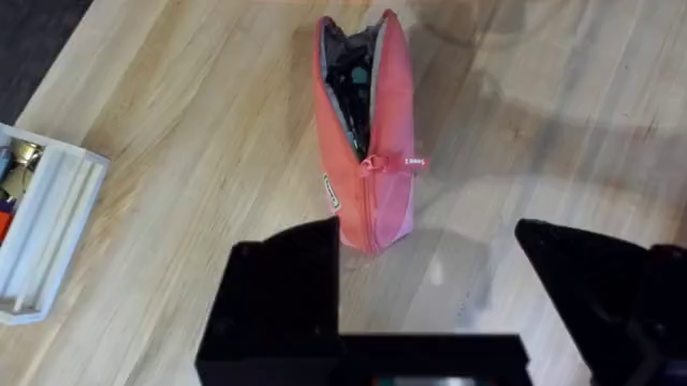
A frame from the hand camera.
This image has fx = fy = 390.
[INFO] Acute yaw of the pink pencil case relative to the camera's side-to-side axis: 84 degrees
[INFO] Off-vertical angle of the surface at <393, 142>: 48 degrees
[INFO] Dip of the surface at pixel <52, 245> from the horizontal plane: 10 degrees
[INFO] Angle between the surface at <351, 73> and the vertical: 77 degrees
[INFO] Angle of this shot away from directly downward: 11 degrees
